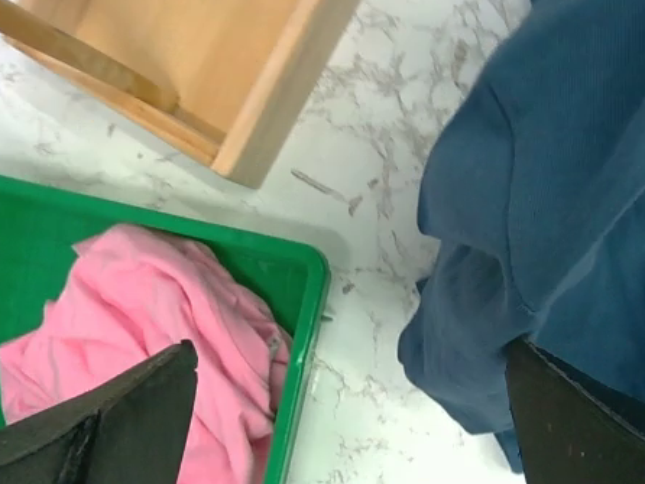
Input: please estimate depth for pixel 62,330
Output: 0.454m
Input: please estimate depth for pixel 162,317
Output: 0.401m
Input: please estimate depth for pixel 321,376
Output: 0.425m
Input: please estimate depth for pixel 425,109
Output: 0.412m
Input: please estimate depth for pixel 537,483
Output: 0.119m
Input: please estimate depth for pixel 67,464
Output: 0.084m
